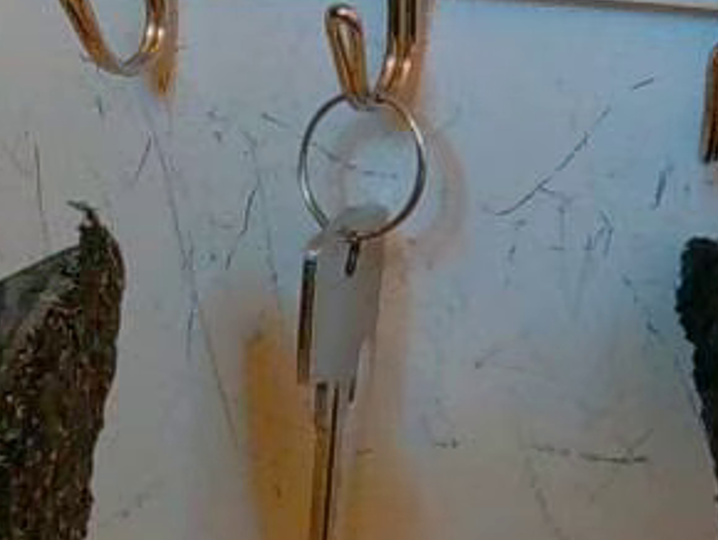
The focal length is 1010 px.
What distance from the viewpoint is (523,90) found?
0.123 metres

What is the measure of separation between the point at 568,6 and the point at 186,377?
8.2 centimetres

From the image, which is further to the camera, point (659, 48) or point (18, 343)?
point (659, 48)

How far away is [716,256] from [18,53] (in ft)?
0.364

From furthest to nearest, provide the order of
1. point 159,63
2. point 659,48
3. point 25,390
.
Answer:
point 159,63, point 659,48, point 25,390

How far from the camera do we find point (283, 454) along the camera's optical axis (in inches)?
6.09

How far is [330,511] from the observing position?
6.00 inches

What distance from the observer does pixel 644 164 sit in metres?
0.119

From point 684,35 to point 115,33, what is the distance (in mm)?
82

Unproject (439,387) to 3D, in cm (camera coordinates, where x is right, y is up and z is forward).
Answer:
(1.1, -1.6, 14.0)

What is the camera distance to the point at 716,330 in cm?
10.2

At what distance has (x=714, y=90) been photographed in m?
0.109

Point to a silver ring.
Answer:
[308, 194]

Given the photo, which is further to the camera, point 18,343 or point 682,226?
point 682,226

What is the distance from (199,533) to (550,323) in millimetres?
71

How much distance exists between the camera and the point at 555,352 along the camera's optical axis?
131mm

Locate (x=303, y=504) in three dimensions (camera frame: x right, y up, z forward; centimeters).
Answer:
(-0.9, -3.5, 15.6)

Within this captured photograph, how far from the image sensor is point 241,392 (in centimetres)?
15.5
